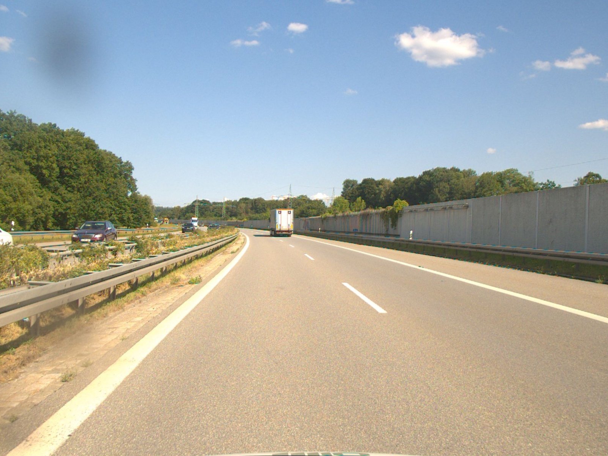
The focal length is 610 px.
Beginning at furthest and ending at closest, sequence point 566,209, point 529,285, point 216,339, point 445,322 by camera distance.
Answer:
point 566,209, point 529,285, point 445,322, point 216,339

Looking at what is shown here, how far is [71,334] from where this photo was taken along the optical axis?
27.6ft

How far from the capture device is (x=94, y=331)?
906cm

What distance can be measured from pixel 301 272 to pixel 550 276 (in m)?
7.78

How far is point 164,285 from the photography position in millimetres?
15581

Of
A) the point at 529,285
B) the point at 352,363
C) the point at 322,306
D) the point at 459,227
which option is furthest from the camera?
the point at 459,227

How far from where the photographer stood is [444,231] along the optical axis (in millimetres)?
39699

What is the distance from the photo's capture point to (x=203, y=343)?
8.06 meters

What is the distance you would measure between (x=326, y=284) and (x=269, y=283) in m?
1.56

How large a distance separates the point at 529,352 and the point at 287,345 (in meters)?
3.00

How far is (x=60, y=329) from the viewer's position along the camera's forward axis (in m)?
8.33

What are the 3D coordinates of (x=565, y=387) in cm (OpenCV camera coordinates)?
(250, 146, 594)

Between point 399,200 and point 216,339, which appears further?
point 399,200

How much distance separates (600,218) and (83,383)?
20.7 m

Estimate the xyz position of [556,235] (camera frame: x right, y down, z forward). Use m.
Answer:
(10.31, 0.30, 25.39)

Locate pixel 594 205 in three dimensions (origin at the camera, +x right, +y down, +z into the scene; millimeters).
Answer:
(10584, -805, 22635)

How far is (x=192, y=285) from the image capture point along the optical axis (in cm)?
1614

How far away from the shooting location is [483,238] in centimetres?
3319

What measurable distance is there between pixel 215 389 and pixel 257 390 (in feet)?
1.28

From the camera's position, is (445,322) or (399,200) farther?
(399,200)

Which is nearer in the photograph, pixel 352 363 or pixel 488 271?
pixel 352 363

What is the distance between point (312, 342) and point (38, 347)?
3.41 metres

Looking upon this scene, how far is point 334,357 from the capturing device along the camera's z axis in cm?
718
